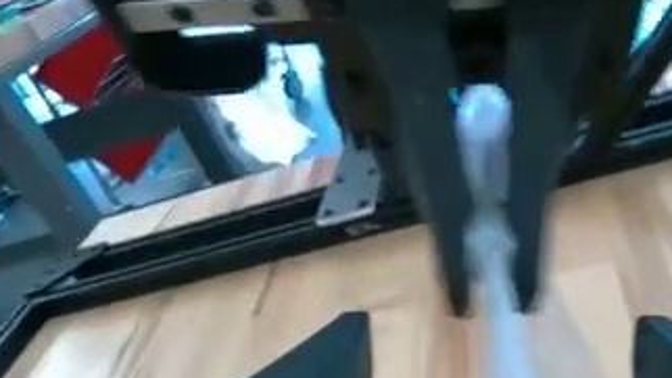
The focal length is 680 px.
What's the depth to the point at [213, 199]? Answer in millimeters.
approximately 746 millimeters

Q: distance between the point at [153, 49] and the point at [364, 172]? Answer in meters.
approximately 0.416 meters

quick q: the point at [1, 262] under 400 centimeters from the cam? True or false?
true

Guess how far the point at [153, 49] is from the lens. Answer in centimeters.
approximately 19.2 centimeters

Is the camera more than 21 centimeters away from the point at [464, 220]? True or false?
false

